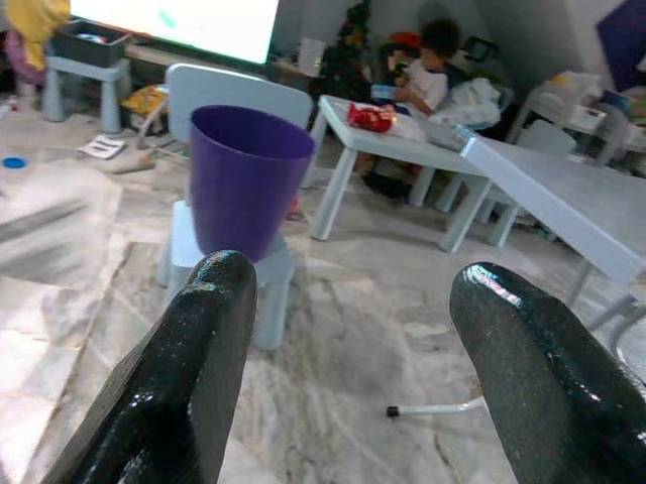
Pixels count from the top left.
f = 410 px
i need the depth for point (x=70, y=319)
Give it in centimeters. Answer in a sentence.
Point (x=70, y=319) sits 104.1cm from the camera.
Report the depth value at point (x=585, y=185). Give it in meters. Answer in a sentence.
Measured from the camera, point (x=585, y=185) is 0.751m away.
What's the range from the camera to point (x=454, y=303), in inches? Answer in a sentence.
The distance between the lens and point (x=454, y=303) is 4.0in.
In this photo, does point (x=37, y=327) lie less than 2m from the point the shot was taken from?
Yes
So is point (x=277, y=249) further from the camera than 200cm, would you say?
No
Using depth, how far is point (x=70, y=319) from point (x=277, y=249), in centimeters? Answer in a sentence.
The distance of point (x=70, y=319) from point (x=277, y=249) is about 55.8cm.
